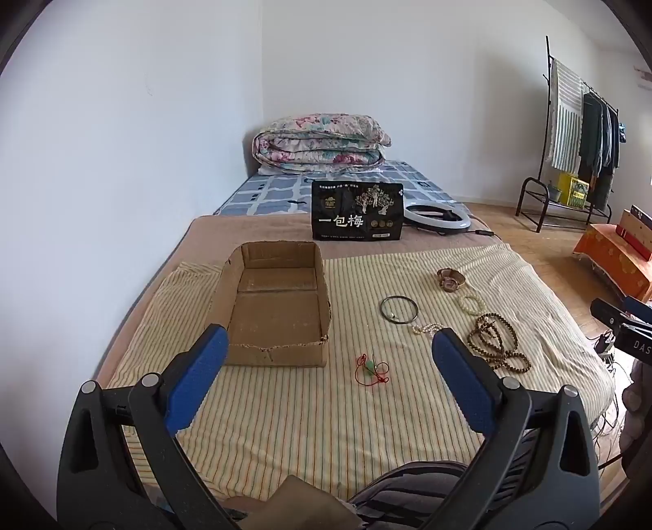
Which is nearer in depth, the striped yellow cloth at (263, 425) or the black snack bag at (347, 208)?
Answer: I'd say the striped yellow cloth.
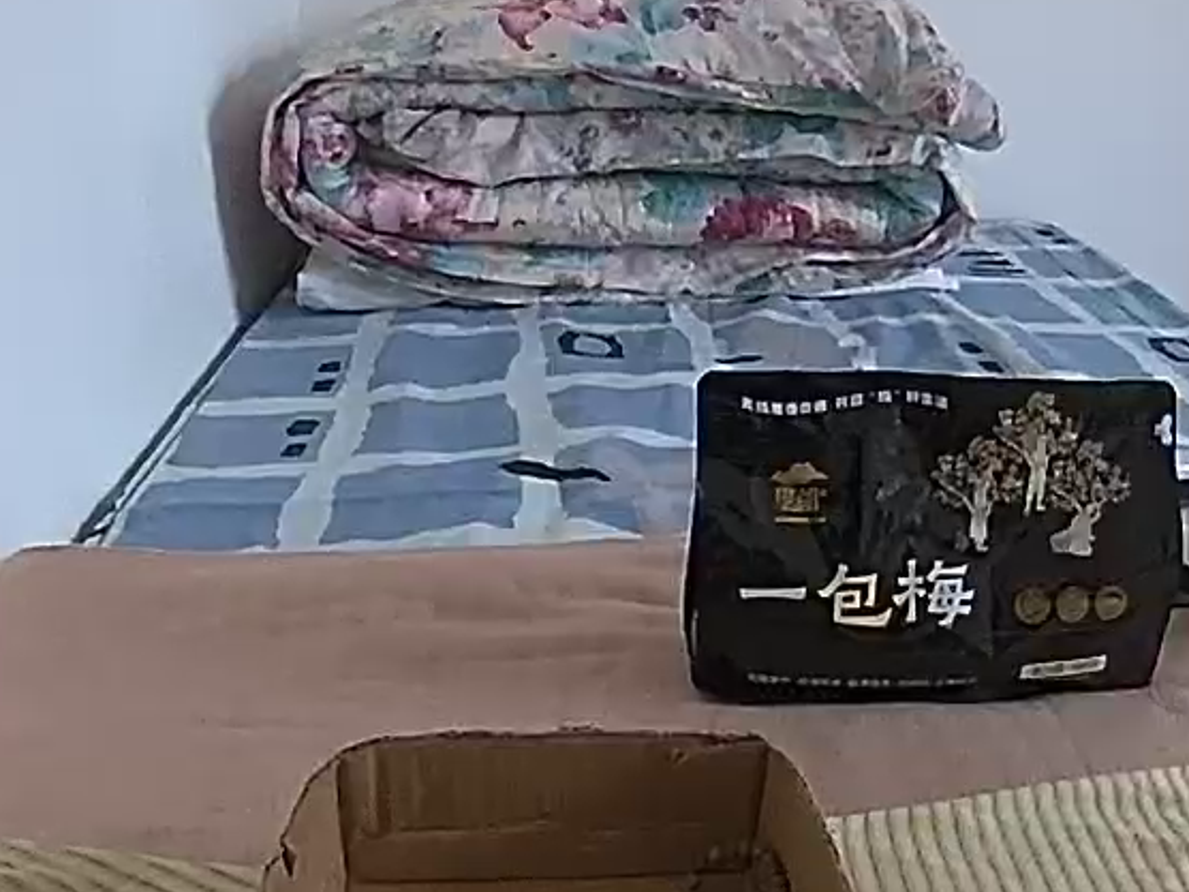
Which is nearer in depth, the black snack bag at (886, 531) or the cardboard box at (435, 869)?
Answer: I'd say the cardboard box.
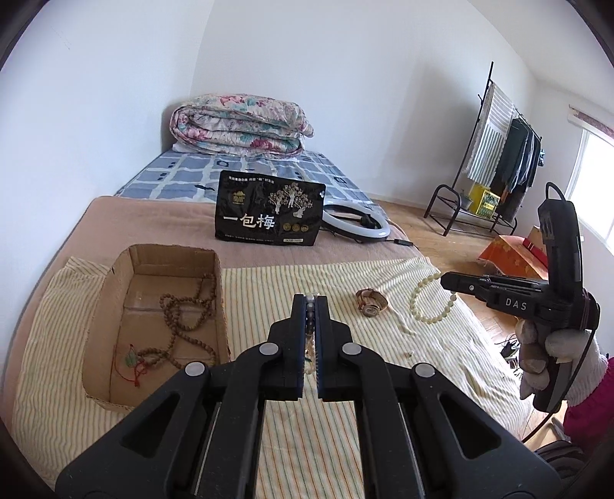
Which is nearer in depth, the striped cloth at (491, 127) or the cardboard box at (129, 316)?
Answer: I'd say the cardboard box.
